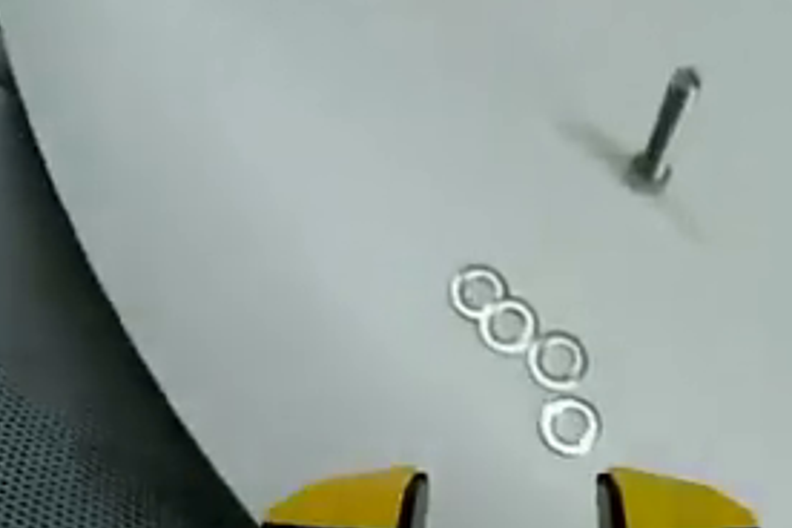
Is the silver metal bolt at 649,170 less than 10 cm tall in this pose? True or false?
True
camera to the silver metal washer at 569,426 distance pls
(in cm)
17.9
